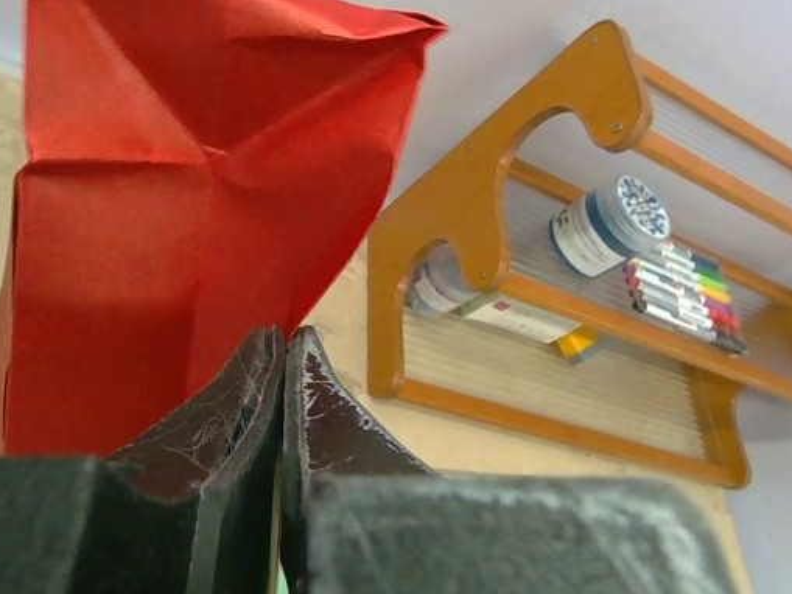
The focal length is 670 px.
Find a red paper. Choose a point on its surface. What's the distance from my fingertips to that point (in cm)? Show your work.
Where the fingertips would meet: at (287, 337), depth ≈ 14.8 cm
Red paper: at (221, 89), depth ≈ 13.4 cm
Forward = object depth − fingertip depth = 13.4 − 14.8 = -1.4 cm
Right of the fingertips ≈ -1.3 cm
Down from the fingertips ≈ -5.2 cm
Total distance = √(forward² + right² + down²) = √((-1.4)² + (-1.3)² + (-5.2)²) = 5.5 cm
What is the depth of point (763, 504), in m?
0.754
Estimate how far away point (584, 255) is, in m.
0.547
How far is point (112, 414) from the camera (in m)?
0.155
